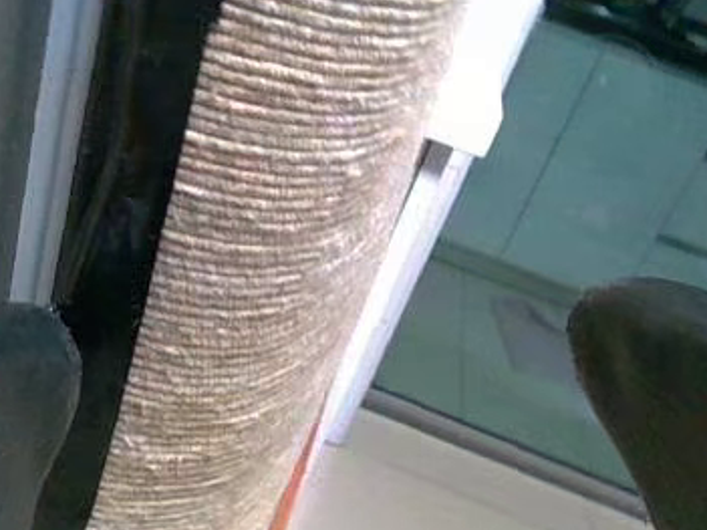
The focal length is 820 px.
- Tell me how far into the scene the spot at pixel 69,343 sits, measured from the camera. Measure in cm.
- 8.8 centimeters
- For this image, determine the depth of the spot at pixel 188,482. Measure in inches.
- 4.8 inches
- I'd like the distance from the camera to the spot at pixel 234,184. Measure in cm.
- 9.5 centimeters
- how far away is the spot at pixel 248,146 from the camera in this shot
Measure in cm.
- 9.3 centimeters
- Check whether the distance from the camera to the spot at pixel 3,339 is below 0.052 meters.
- no
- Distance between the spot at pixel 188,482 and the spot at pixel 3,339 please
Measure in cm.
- 5.2 centimeters
